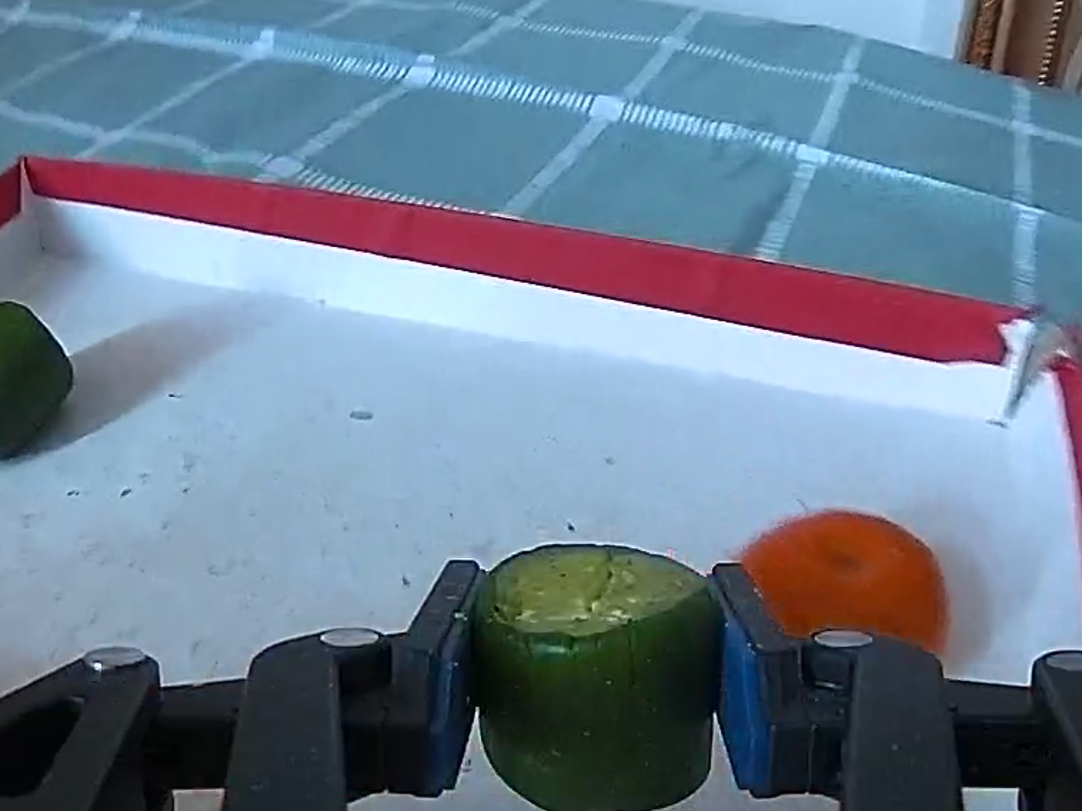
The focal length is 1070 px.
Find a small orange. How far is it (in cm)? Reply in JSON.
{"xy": [841, 576], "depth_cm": 18.7}
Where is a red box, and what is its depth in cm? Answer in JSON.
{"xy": [377, 219], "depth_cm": 29.4}
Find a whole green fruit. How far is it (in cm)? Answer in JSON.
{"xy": [2, 383], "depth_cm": 22.9}
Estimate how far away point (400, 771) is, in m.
0.09
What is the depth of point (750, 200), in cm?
38.6
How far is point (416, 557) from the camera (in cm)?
22.6
